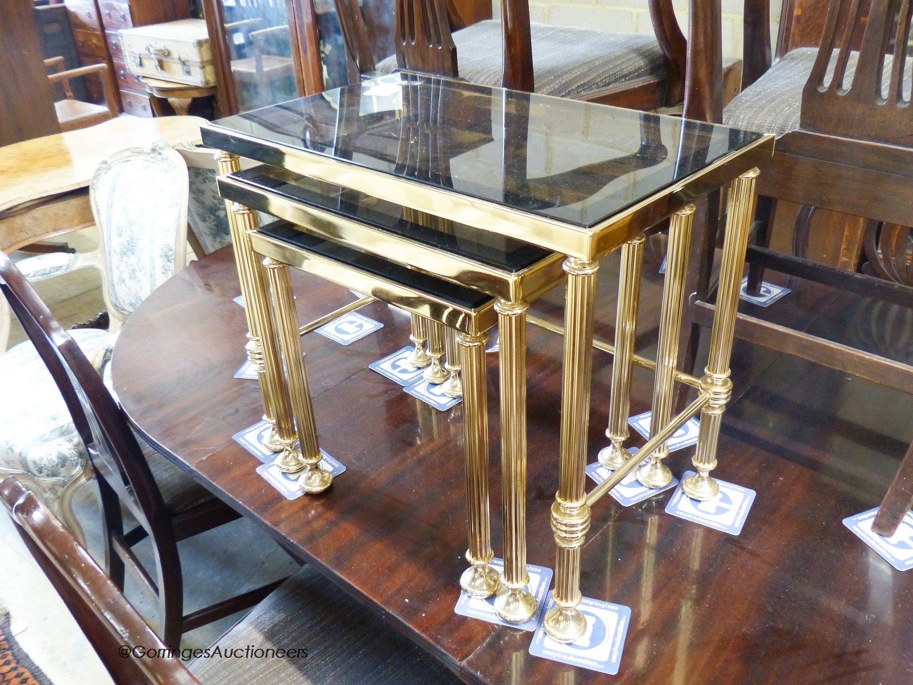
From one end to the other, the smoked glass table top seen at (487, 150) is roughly 0.71 m.
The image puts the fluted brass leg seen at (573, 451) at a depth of 1.28 m.
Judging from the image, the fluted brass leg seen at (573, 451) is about 0.44 m long.
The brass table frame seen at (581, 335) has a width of 0.65 m.
